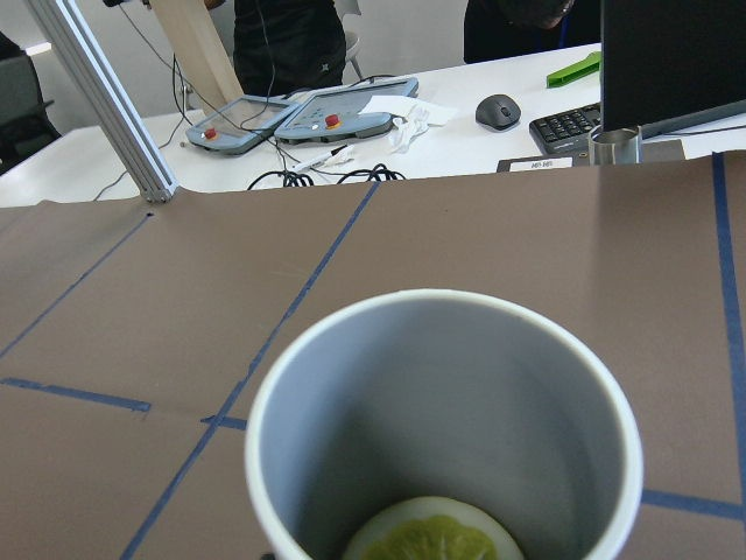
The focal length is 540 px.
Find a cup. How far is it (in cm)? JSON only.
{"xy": [449, 393], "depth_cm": 14.7}
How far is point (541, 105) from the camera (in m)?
1.00
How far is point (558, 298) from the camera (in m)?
0.47
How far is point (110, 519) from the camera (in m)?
0.44
